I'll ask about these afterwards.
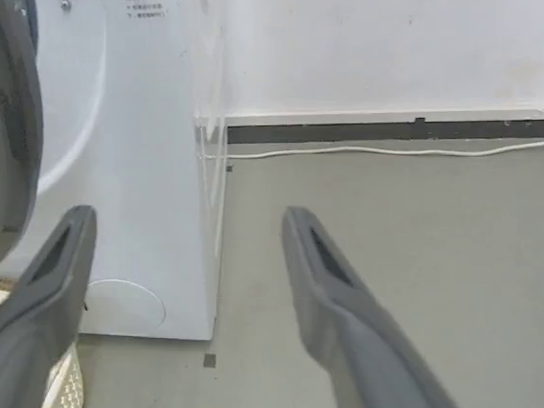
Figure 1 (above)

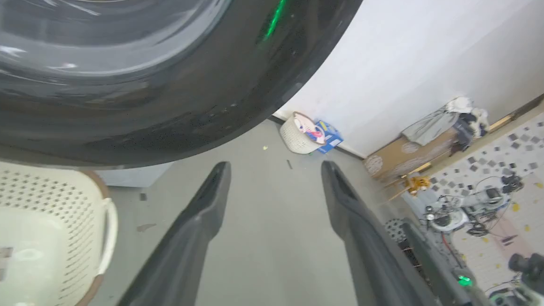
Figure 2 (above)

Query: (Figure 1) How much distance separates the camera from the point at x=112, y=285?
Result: The camera sees the point at x=112, y=285 at a depth of 21.6 inches.
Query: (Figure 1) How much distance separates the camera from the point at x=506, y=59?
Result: The range from the camera to the point at x=506, y=59 is 38.3 inches.
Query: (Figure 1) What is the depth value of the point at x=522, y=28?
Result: Looking through the camera, the point at x=522, y=28 is about 37.1 inches away.
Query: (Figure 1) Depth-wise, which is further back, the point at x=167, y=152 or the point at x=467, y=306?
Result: Seen from the camera, of the point at x=167, y=152 and the point at x=467, y=306 the further one is the point at x=467, y=306.
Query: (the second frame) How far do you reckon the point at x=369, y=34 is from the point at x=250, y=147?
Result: The direct distance between the point at x=369, y=34 and the point at x=250, y=147 works out to 30.3 inches.
